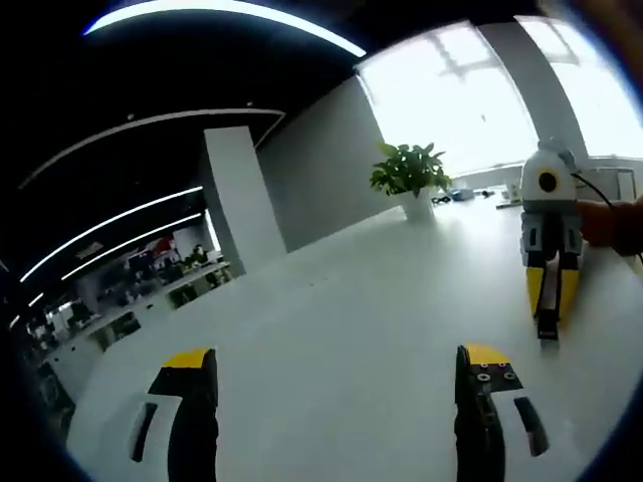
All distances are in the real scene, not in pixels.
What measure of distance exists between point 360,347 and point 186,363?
182 mm

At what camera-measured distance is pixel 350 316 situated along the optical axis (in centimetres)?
29.2

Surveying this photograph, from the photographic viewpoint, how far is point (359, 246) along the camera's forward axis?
2.365 ft

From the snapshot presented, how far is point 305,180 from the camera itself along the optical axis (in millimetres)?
3103

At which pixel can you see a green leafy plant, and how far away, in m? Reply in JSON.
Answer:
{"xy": [408, 169], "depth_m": 0.773}

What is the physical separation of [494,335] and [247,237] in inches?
105.66

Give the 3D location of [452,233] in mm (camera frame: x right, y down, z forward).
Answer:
(322, -54, 500)

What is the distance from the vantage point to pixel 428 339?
0.615 feet

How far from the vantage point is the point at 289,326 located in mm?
317

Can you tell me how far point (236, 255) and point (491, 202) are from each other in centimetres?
259.1

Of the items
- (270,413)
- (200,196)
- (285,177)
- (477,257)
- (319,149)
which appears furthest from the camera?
(200,196)

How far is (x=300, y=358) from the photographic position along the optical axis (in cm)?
22.8

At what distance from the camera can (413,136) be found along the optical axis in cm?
201.9

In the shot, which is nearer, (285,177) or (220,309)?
(220,309)

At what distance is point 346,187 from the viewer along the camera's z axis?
8.948 feet

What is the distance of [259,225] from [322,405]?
2713 millimetres

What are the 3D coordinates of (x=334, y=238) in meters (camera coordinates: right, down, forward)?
(0.013, -0.079, 1.086)

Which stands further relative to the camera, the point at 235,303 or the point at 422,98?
the point at 422,98
